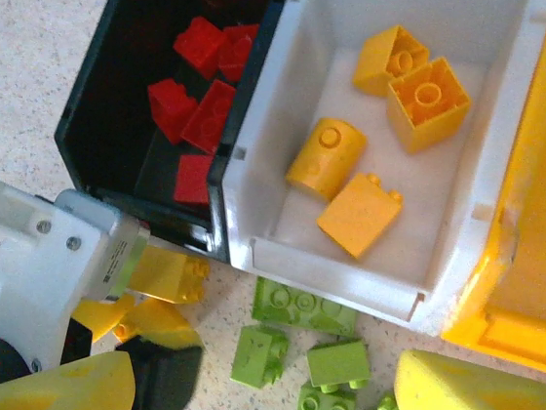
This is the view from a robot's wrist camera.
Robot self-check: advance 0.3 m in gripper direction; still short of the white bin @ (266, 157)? nope
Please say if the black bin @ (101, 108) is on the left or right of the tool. Easy: left.
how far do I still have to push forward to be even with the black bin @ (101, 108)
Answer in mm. Something like 192 mm.
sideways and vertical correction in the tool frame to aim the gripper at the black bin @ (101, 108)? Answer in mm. The alignment correction needed for the black bin @ (101, 108) in the end effector's frame is 105 mm to the left and 33 mm up.
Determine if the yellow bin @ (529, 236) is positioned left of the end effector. nope
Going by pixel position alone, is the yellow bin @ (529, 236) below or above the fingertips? The yellow bin @ (529, 236) appears above the fingertips in the frame.
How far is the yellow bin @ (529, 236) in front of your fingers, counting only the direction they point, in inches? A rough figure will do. That'd be 5 in.
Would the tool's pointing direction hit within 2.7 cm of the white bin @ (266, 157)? yep
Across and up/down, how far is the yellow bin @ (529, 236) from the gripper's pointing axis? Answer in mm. Move 151 mm to the right and 25 mm down.
